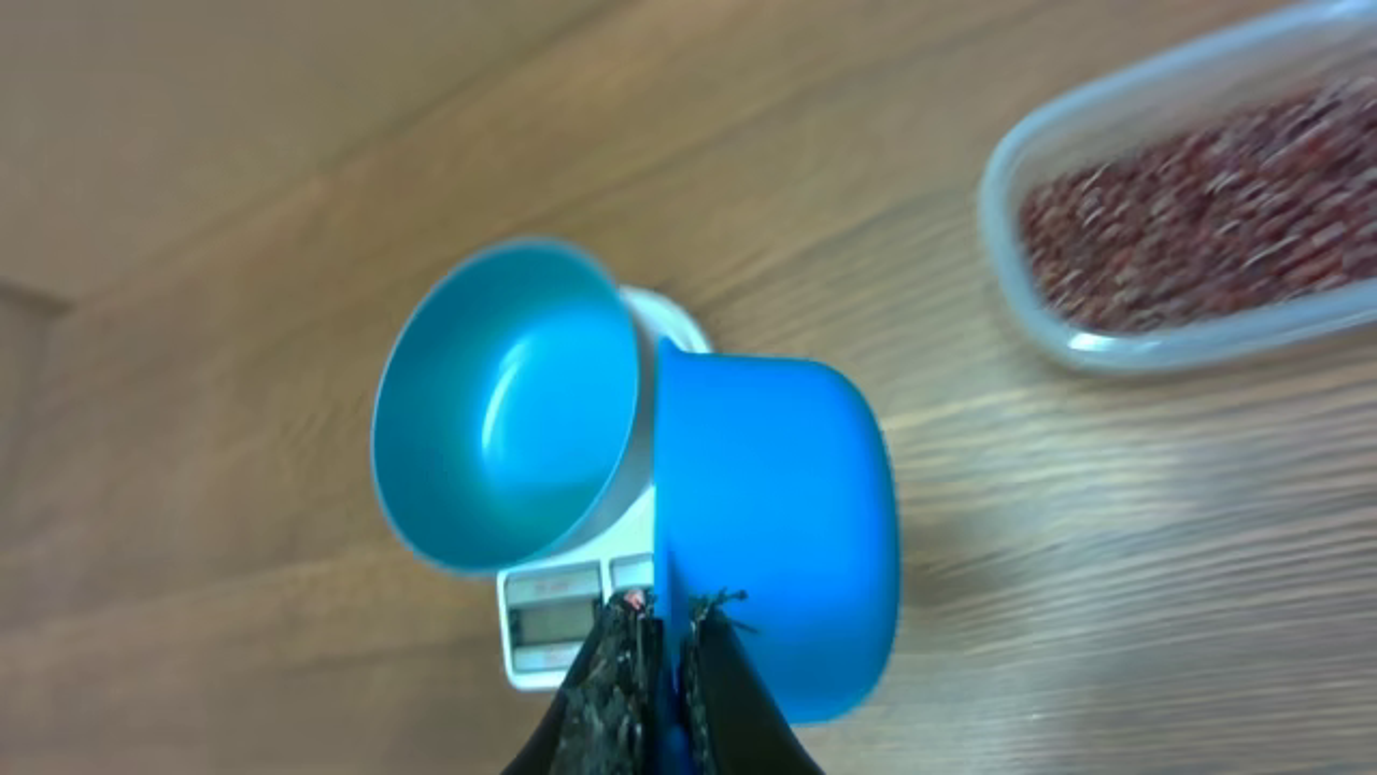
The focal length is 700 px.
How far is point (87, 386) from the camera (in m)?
0.77
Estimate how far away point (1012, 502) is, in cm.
32.0
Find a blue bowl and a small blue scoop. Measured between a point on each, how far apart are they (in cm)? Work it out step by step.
Blue bowl: pixel (508, 390), depth ≈ 42.0 cm
Small blue scoop: pixel (777, 526), depth ≈ 9.7 cm
Offset across the image ≈ 11.8 cm
Depth offset = 42.0 - 9.7 = 32.3 cm
Straight-line distance = √(offset across the image² + depth offset²) = √(11.8² + 32.3²) = 34.4 cm
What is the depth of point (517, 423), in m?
0.41
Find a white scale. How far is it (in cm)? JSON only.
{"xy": [556, 588], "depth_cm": 39.4}
